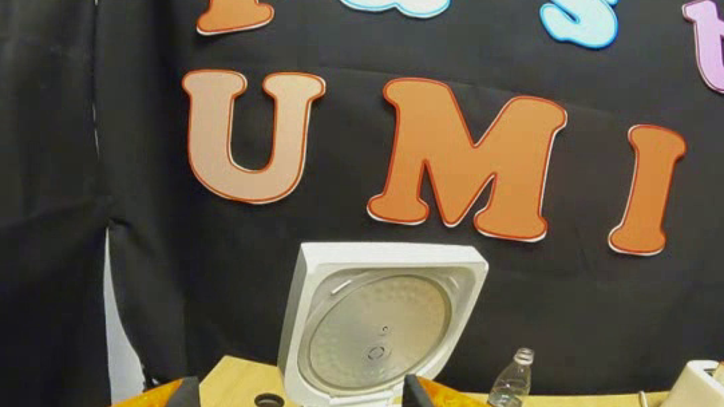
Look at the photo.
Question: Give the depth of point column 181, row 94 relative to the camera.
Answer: 84.8 cm

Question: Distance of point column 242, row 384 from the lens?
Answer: 73.7 cm

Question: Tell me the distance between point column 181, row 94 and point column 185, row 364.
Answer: 81.5 cm

